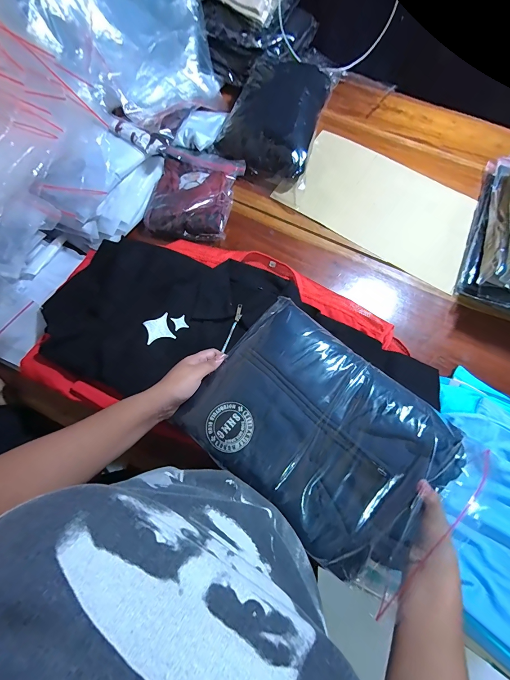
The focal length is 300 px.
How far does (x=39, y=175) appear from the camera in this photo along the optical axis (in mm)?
488

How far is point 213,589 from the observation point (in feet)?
0.597

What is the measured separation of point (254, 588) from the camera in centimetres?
19.5

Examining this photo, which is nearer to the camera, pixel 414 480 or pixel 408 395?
pixel 414 480

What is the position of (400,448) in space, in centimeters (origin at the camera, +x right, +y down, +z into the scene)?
(18.2, 13.5, 37.4)

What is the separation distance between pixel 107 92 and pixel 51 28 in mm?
112

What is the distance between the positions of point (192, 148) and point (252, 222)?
0.723 feet

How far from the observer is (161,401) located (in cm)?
41.1

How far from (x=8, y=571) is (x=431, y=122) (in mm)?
1114

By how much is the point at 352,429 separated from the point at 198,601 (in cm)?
28.0

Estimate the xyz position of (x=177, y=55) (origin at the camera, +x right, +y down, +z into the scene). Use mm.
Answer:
(-179, -660, 698)

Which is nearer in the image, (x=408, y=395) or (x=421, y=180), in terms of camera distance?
(x=408, y=395)

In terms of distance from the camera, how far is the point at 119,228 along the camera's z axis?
60.2 centimetres

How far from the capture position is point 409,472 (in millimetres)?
360

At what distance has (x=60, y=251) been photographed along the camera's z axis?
608 millimetres

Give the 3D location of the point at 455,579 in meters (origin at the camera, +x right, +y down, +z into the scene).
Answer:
(0.233, 0.278, 0.348)

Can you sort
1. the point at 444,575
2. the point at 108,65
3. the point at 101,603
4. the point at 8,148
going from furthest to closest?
the point at 108,65 → the point at 8,148 → the point at 444,575 → the point at 101,603

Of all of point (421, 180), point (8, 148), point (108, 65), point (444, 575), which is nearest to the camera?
point (444, 575)

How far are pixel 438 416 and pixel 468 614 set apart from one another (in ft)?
0.962

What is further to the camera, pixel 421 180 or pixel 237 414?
pixel 421 180

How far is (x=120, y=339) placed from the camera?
1.614 feet

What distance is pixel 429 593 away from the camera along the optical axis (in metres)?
0.345

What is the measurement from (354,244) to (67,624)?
0.704 m
